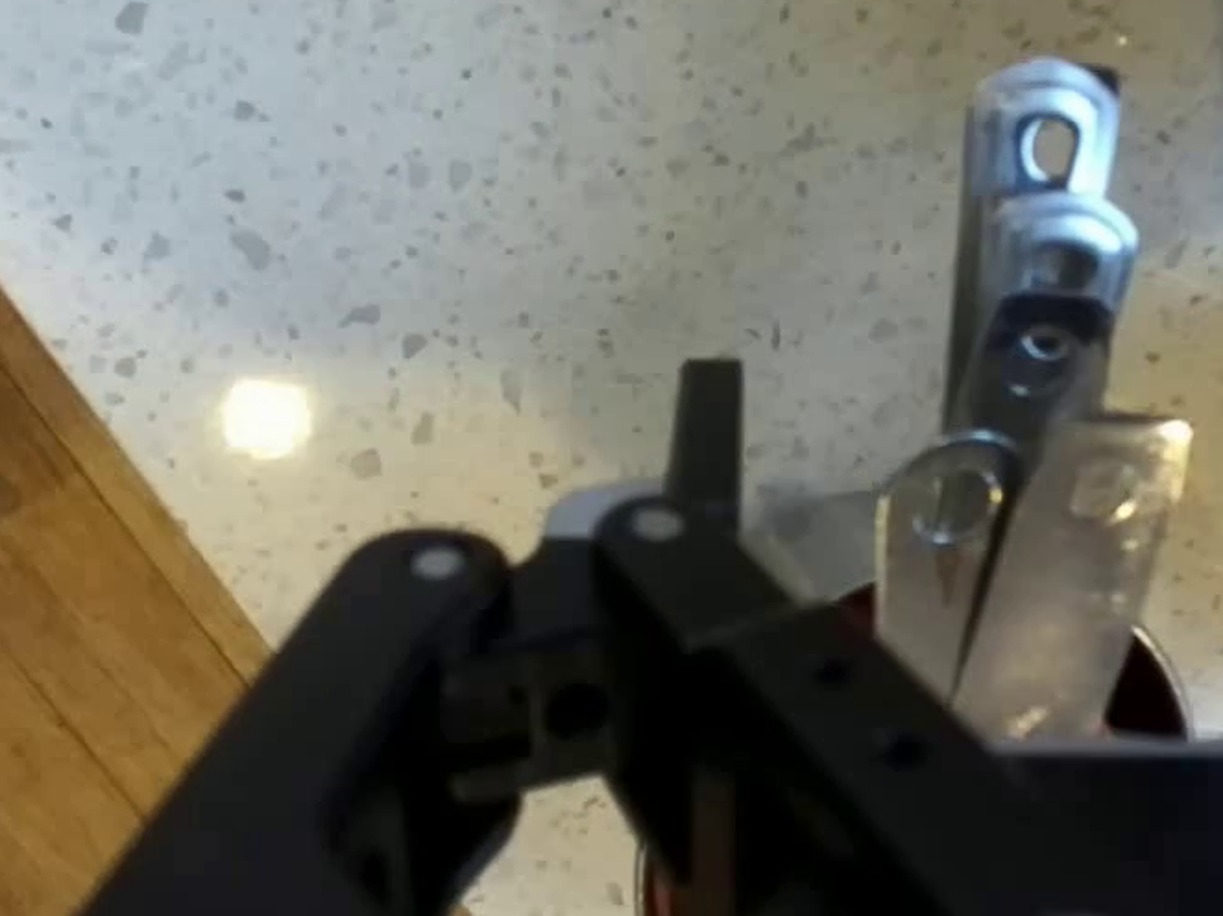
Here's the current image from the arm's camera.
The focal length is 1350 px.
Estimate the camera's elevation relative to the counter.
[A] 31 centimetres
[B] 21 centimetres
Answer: B
